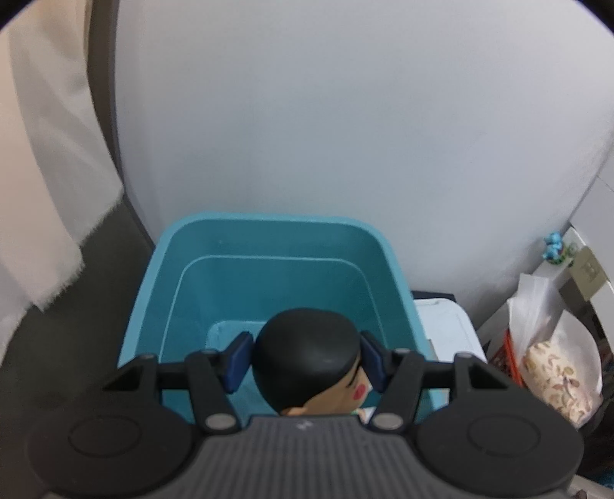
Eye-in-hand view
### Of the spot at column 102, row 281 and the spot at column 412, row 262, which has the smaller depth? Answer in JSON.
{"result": "spot at column 102, row 281"}

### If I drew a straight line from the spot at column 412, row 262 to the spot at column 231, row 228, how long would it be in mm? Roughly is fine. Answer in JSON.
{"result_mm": 229}

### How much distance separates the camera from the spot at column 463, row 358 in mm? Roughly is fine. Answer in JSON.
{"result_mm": 84}

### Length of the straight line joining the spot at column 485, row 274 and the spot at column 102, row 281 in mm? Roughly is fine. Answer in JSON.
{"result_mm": 443}

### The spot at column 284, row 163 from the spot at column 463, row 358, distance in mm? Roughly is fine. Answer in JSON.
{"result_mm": 229}

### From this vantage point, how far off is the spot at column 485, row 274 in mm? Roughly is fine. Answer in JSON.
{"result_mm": 345}

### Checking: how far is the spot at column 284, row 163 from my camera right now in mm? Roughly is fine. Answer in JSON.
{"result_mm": 257}

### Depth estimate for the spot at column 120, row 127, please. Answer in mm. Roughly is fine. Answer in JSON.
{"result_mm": 222}

